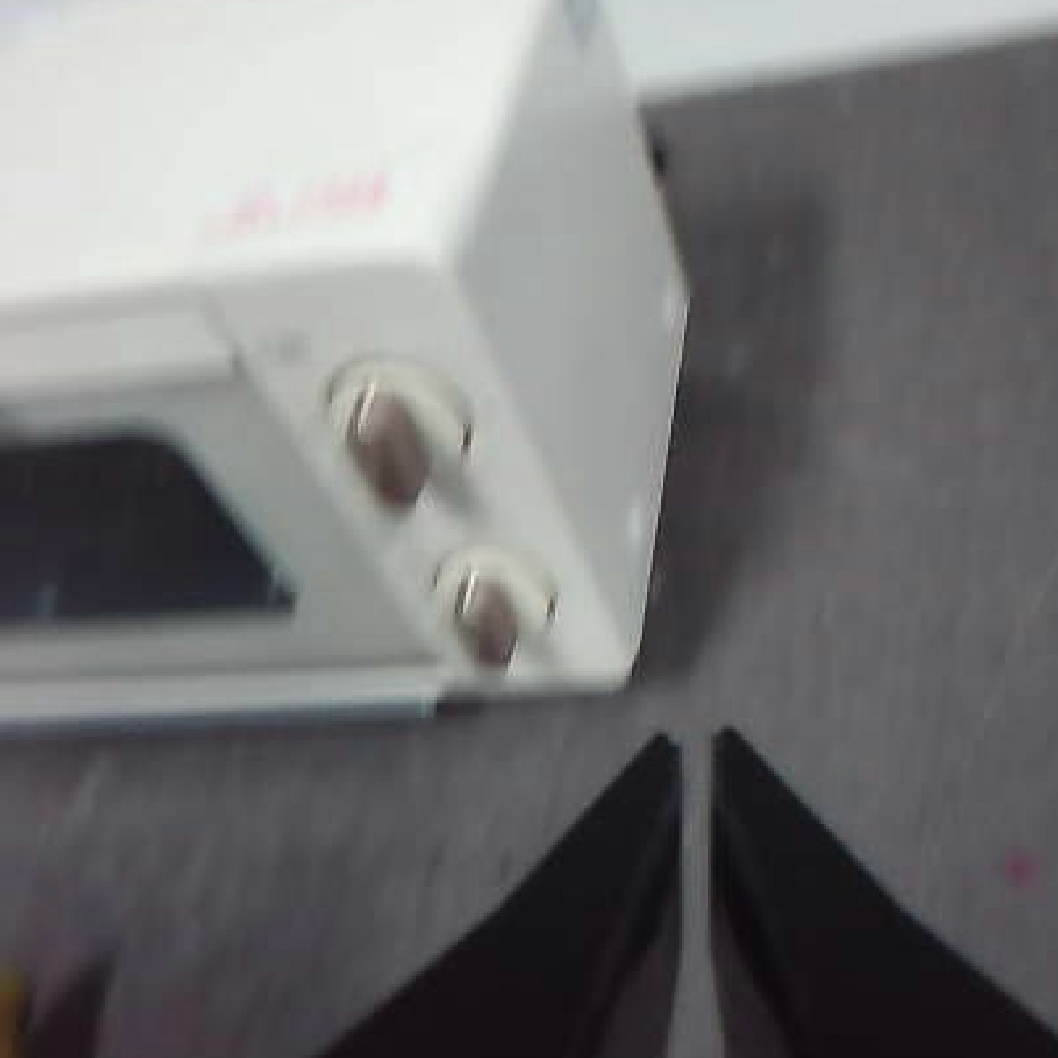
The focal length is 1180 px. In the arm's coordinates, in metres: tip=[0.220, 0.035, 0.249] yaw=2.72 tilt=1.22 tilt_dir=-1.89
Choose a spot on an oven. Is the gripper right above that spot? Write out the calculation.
Oven: at (303, 359)
Spot straight below the gripper: below the image
Error right in the image ≈ -0.109 m
Error up in the image ≈ 0.163 m
Image right, in the arm's axes = (cos(yaw), sin(yaw)) = (cos(2.72), sin(2.72)) = (-0.912, 0.409)
Image up, in the arm's axes = (-sin(yaw), cos(yaw)) = (-0.409, -0.912)
Move = error right · image right + error up · image up = -0.109 · (-0.912, 0.409) + 0.163 · (-0.409, -0.912) = (0.033, -0.193) m
Target = tip + move = (0.220, 0.035) + (0.033, -0.193) = (0.253, -0.158) m
Length of the move = √(0.033² + (-0.193)²) = 0.196 m
Lined up (within 0.02 m)? 0.196 ≥ 0.02, so no
